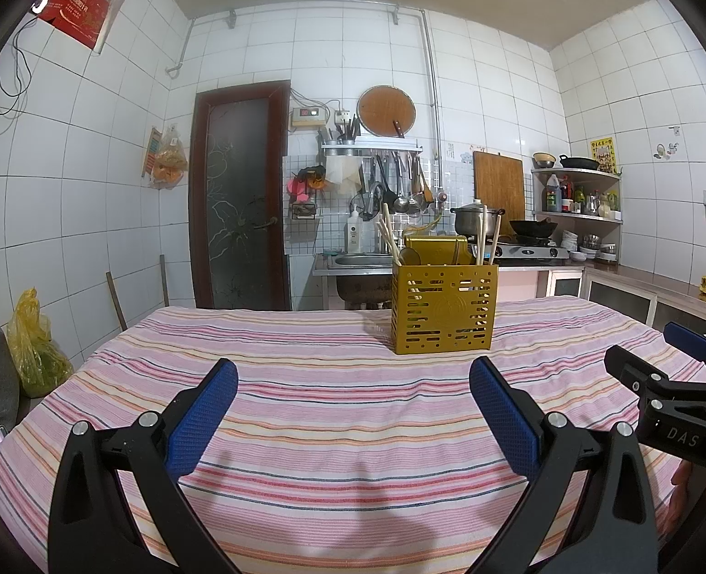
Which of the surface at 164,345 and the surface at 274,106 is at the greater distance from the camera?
The surface at 274,106
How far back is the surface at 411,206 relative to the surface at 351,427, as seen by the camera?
Roughly 1.32 m
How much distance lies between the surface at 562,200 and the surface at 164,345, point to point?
Roughly 2.25 m
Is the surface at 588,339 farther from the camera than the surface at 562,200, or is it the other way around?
The surface at 562,200
